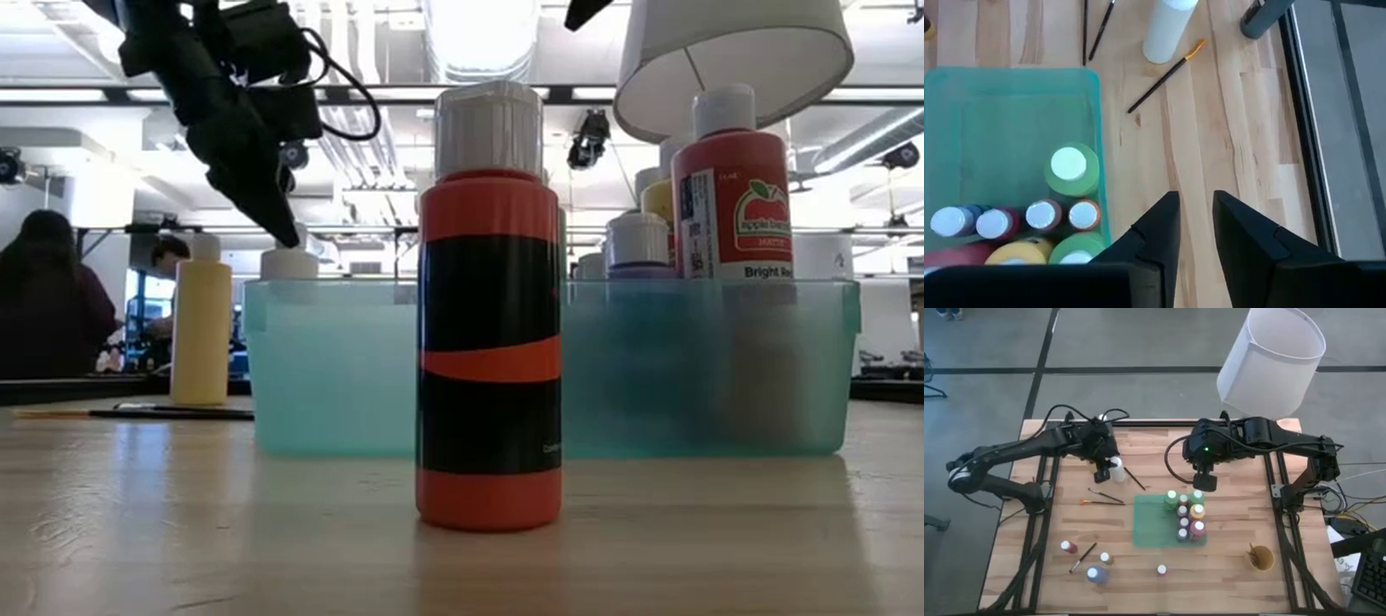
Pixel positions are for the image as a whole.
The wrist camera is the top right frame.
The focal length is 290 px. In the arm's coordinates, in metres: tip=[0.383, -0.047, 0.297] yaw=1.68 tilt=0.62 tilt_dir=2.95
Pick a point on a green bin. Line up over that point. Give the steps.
Green bin: pixel (1008, 97)
Spot straight below the gripper: (1136, 219)
Offset right in the image ≈ -0.181 m
Offset up in the image ≈ 0.160 m
Image right, in the arm's axes = (cos(yaw), sin(yaw)) = (cos(1.68), sin(1.68)) = (-0.109, 0.994)
Image up, in the arm's axes = (-sin(yaw), cos(yaw)) = (-0.994, -0.109)
Move = offset right × image right + offset up × image up = -0.181 × (-0.109, 0.994) + 0.160 × (-0.994, -0.109) = (-0.139, -0.197) m
Goal = tip + move = (0.383, -0.047) + (-0.139, -0.197) = (0.244, -0.244) m
Distance to move = √((-0.139)² + (-0.197)²) = 0.241 m
Already lined up (within 0.02 m)? 0.241 ≥ 0.02, so no
